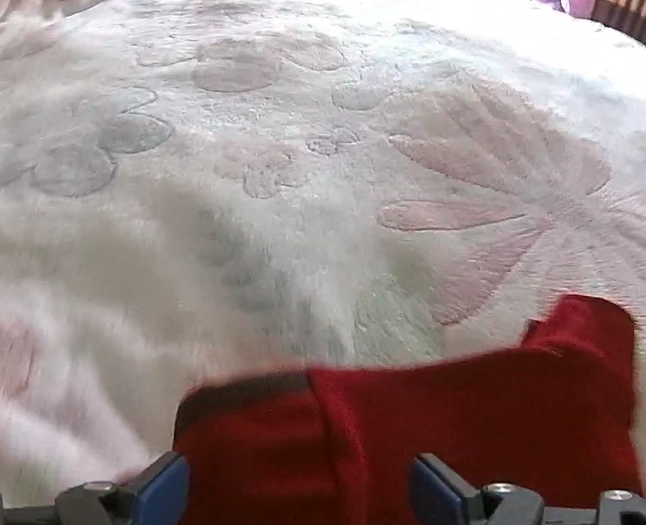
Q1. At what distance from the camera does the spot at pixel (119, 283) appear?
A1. 0.29 m

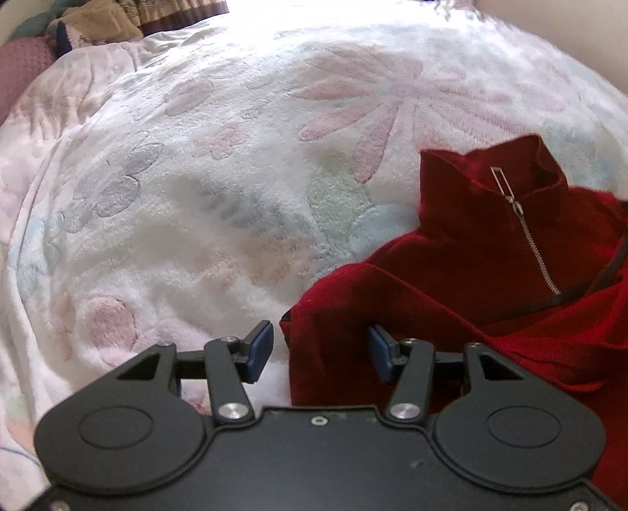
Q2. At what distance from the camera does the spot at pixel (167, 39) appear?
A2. 0.84 m

